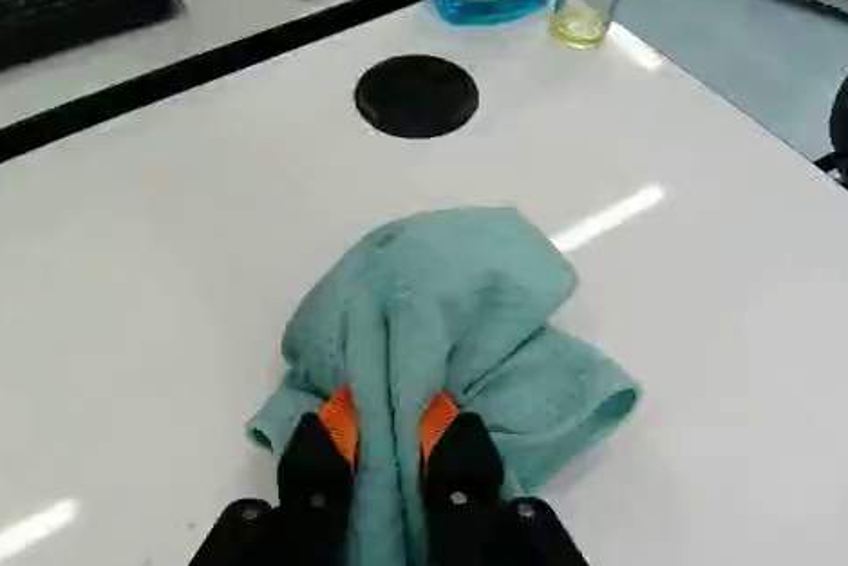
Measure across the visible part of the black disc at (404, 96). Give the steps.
Real span ≈ 9.0 cm
Edges: (355, 96), (478, 96)
Span in pixels = 478 - 355 = 123 px
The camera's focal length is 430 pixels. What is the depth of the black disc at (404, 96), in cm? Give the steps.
Distance = focal length * real span / span in pixels = 430 * 9.0 / 123 = 31.5 cm
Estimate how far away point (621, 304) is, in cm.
24.1
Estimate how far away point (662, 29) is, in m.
1.65
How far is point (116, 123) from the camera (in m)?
0.30
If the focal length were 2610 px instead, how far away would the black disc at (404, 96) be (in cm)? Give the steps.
Distance = focal length * real span / span in pixels = 2610 * 9.0 / 123 = 191.0 cm
